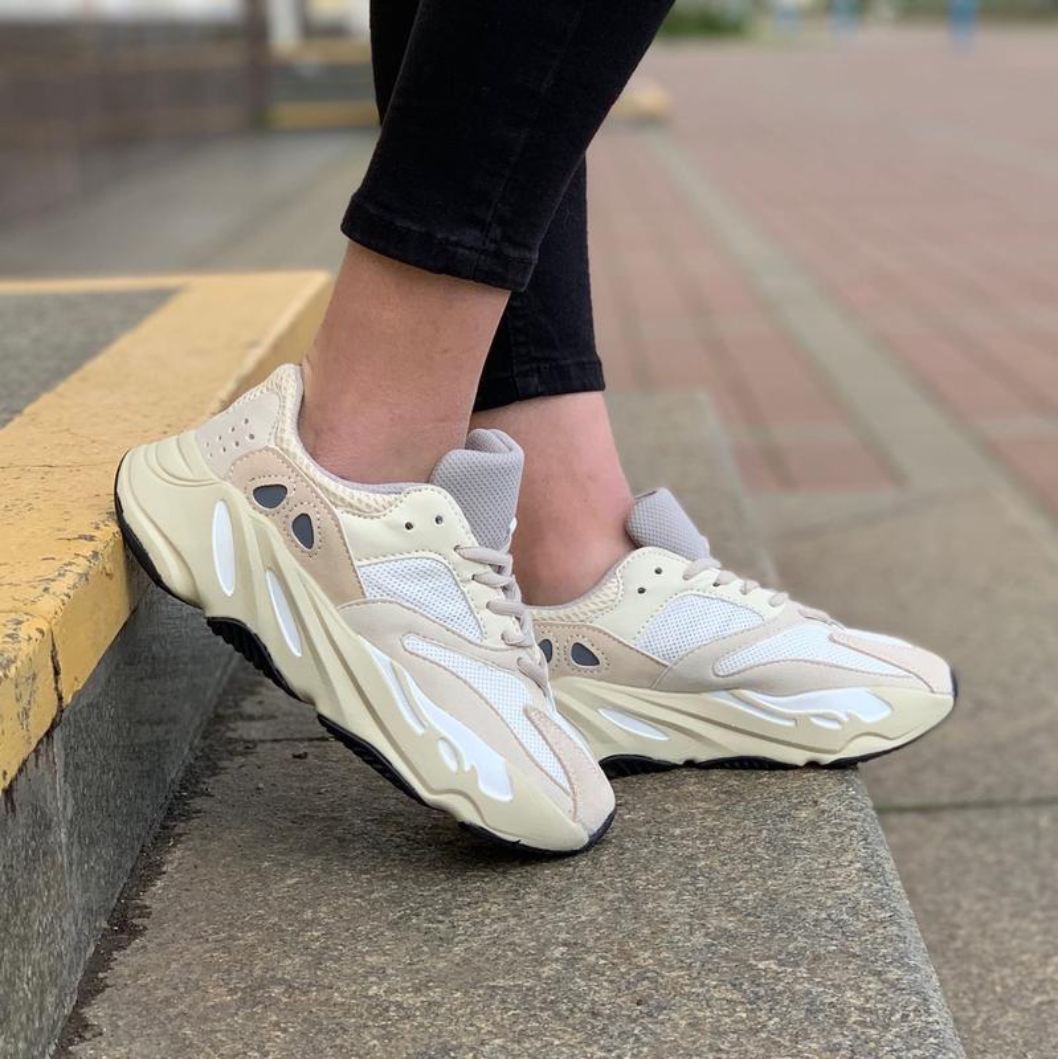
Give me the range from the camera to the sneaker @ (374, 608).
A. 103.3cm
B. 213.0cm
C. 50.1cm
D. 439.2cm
A
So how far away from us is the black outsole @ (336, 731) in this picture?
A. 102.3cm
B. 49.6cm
A
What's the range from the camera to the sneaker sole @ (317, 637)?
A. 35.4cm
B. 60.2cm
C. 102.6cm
C
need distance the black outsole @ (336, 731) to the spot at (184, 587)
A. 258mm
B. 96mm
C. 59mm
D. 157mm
B
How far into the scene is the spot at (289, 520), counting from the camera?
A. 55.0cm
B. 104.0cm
B
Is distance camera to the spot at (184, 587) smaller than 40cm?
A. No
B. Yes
A
